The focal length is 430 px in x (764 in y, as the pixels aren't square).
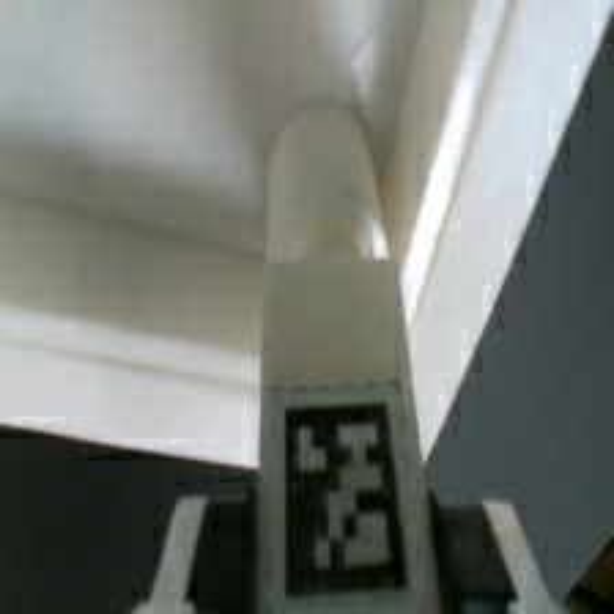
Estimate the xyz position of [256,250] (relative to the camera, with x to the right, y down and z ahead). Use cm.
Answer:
(-1.8, -0.9, 14.0)

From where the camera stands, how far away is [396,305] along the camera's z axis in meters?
0.082

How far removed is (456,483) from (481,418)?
28mm

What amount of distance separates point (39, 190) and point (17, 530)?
0.115 m

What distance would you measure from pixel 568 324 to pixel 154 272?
15.1 centimetres

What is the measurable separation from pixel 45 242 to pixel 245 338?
58 mm

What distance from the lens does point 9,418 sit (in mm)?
126

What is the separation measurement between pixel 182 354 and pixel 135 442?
27 mm

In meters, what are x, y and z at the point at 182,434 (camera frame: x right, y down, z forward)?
(-0.040, 0.023, 0.134)

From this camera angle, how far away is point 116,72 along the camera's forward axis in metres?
0.115

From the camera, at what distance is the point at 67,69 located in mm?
114

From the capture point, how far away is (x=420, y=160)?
0.110 meters

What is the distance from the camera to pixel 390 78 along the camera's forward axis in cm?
12.1

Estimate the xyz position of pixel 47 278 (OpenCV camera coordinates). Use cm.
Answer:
(-7.1, -0.4, 11.8)

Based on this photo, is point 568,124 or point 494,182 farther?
point 568,124

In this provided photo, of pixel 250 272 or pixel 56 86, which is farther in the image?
pixel 250 272

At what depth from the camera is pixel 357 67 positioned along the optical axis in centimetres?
11.9

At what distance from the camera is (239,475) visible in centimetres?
19.1

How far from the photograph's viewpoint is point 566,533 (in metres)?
0.228

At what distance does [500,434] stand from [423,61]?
0.384ft
